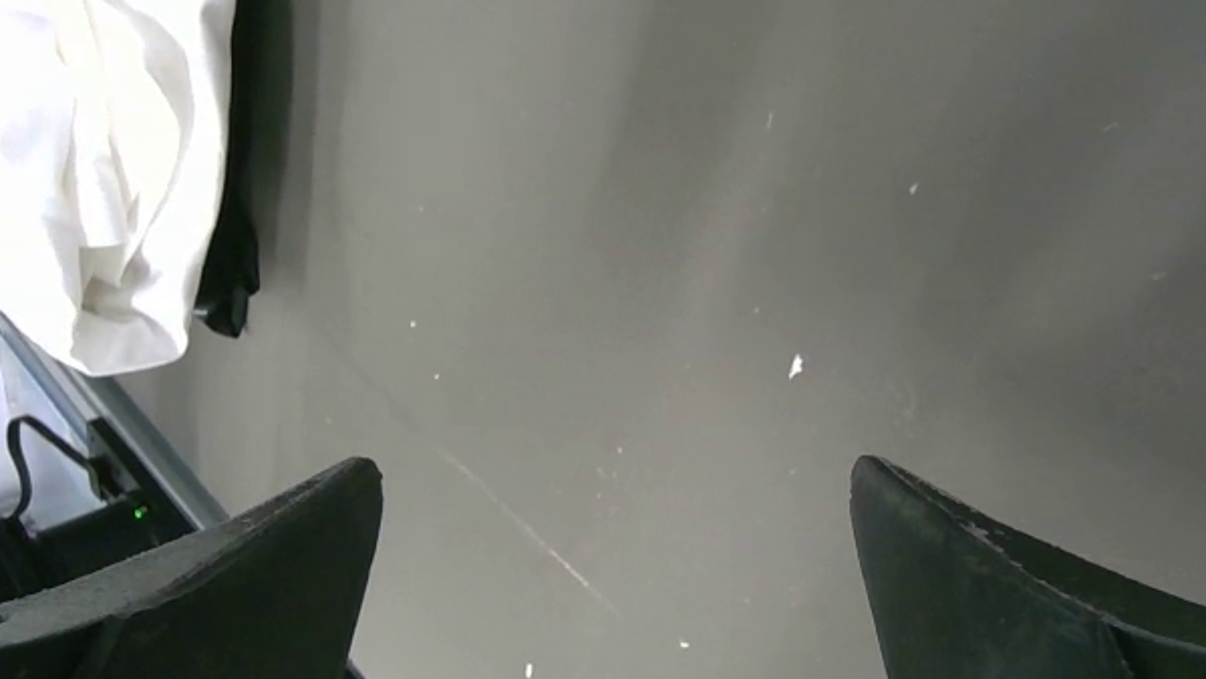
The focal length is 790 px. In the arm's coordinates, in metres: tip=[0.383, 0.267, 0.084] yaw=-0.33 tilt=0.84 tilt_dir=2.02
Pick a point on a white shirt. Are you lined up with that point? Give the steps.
White shirt: pixel (111, 101)
Spot straight below the gripper: (781, 383)
Offset right in the image: about -0.218 m
Offset up in the image: about 0.067 m
Image right, in the arm's axes = (cos(yaw), sin(yaw)) = (cos(-0.33), sin(-0.33)) = (0.946, -0.324)
Image up, in the arm's axes = (-sin(yaw), cos(yaw)) = (0.324, 0.946)
Move = offset right * image right + offset up * image up = -0.218 * (0.946, -0.324) + 0.067 * (0.324, 0.946) = (-0.185, 0.134) m
Target = tip + move = (0.383, 0.267) + (-0.185, 0.134) = (0.198, 0.401) m
Distance to move = sqrt((-0.185)^2 + 0.134^2) = 0.228 m
Lined up (within 0.02 m)? 0.228 >= 0.02, so no
